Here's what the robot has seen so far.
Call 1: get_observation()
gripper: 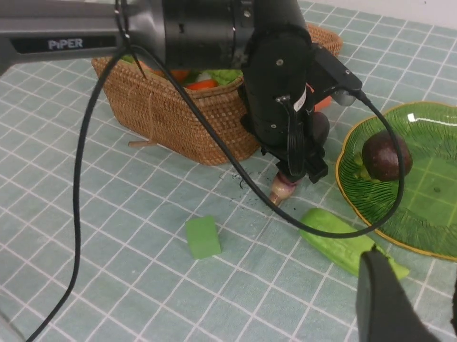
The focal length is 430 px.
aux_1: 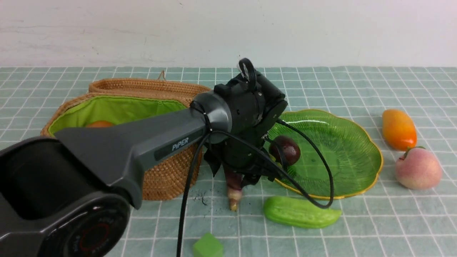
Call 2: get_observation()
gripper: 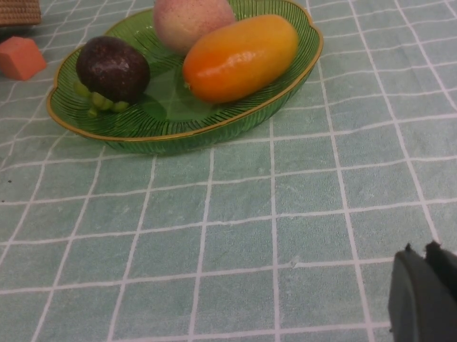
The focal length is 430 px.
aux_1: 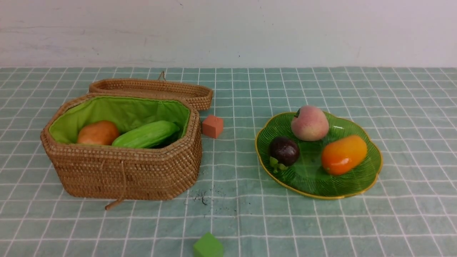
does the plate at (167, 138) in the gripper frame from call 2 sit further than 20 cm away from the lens Yes
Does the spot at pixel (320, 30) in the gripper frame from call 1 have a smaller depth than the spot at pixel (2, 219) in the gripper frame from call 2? No
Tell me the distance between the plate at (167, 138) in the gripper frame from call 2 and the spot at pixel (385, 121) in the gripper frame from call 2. 16.7 cm
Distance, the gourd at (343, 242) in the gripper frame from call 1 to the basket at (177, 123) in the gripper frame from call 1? 27.0 cm
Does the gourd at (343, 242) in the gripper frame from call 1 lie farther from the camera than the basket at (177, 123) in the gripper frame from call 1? No
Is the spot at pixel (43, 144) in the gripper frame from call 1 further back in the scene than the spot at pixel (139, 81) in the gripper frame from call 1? Yes
